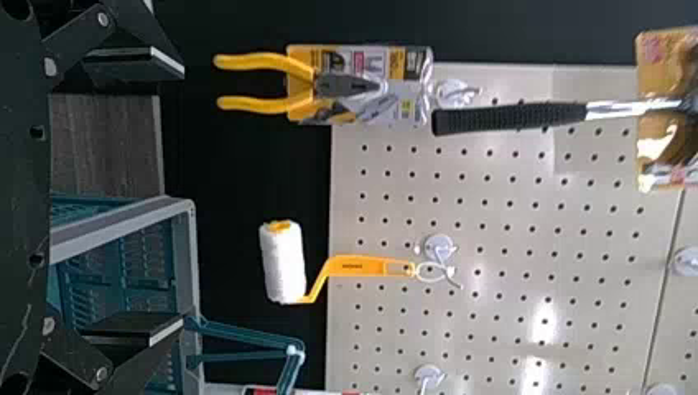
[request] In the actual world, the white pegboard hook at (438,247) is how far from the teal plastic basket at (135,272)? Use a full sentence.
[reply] In the real scene, the white pegboard hook at (438,247) and the teal plastic basket at (135,272) are separated by 13.1in, point to point.
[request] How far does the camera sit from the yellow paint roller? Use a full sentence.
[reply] In this image, the depth of the yellow paint roller is roughly 14.1in.
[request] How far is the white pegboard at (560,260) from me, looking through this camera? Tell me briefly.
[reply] The white pegboard at (560,260) sits 16.6in from the camera.
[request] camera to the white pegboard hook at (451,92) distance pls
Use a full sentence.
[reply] The image puts the white pegboard hook at (451,92) at a depth of 14.7in.
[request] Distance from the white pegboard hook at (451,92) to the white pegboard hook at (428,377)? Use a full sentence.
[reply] Going straight from the white pegboard hook at (428,377) to the white pegboard hook at (451,92) covers 14.0in.
